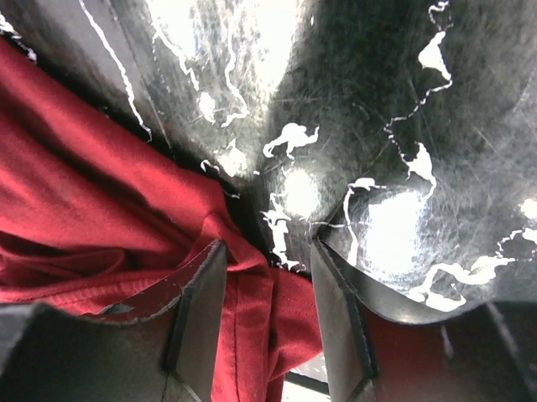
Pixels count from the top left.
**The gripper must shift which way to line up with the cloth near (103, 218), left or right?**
left

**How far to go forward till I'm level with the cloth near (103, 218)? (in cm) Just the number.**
1.2

